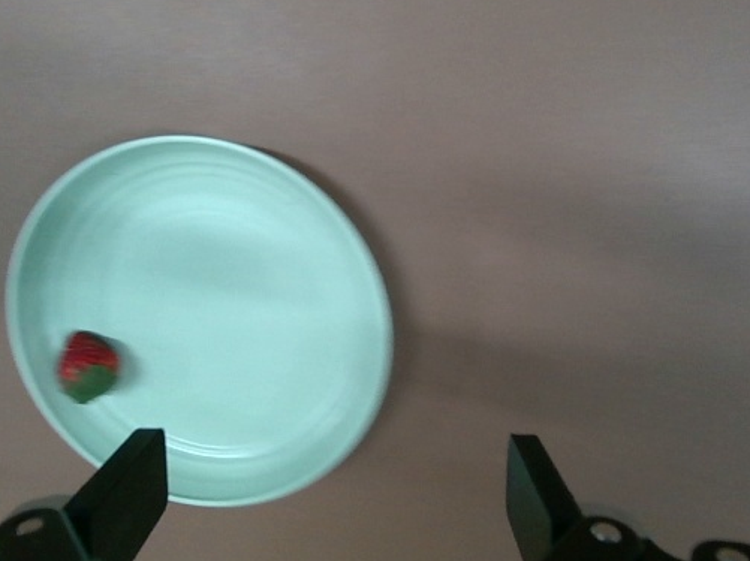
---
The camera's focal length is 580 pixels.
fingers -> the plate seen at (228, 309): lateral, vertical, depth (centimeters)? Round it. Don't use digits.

Seven centimetres left / two centimetres up / fifteen centimetres forward

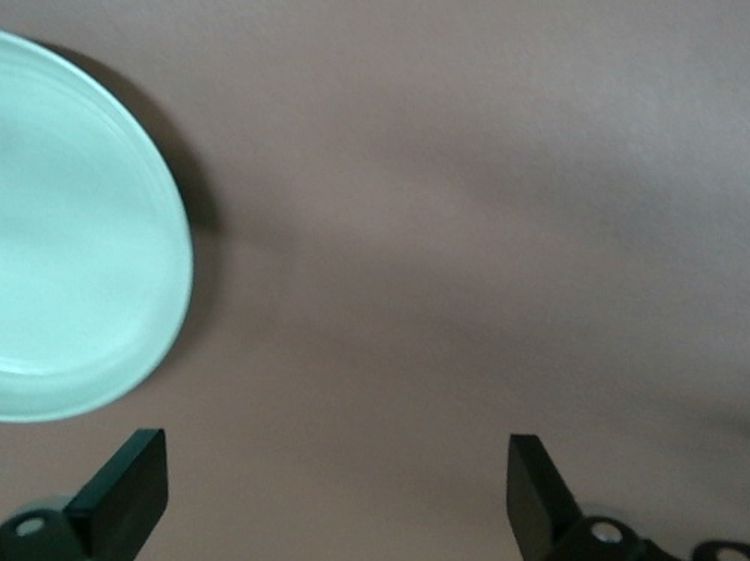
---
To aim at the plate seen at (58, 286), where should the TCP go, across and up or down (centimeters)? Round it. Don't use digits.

Sixteen centimetres left / three centimetres up

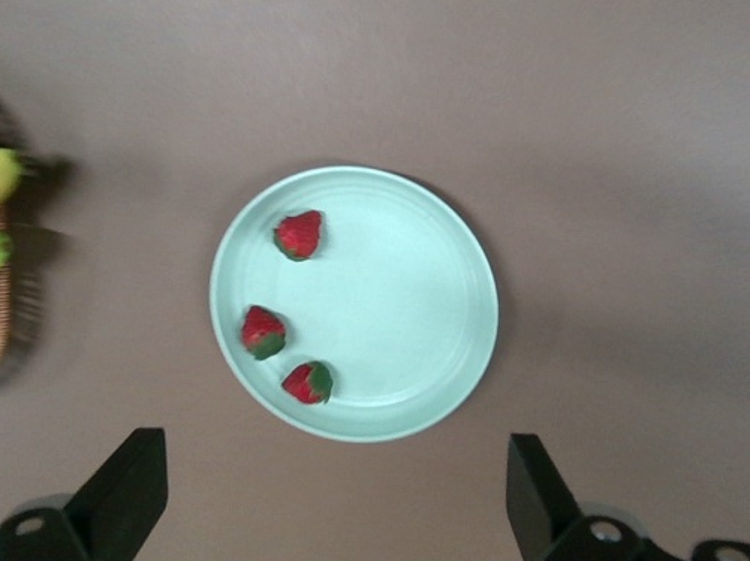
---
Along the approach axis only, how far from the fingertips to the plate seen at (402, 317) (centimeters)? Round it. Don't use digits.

Twenty-five centimetres

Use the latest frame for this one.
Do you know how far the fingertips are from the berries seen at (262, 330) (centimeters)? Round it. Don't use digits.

Twenty-six centimetres

